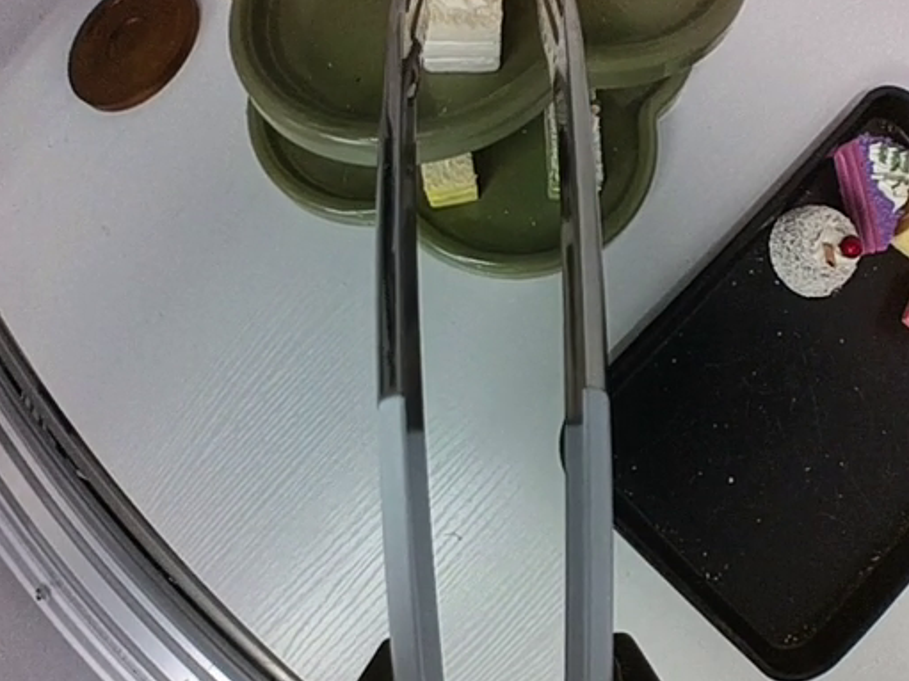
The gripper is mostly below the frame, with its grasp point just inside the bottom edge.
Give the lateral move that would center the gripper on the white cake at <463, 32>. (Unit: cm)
left: 1.3 cm
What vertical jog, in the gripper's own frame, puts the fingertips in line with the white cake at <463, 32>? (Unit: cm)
up: 10.2 cm
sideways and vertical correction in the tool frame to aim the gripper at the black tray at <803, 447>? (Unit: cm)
right: 17.9 cm and down: 11.3 cm
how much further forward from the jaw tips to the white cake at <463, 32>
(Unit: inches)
approximately 5.8 in
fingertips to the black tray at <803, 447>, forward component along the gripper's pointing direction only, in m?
approximately 0.217 m
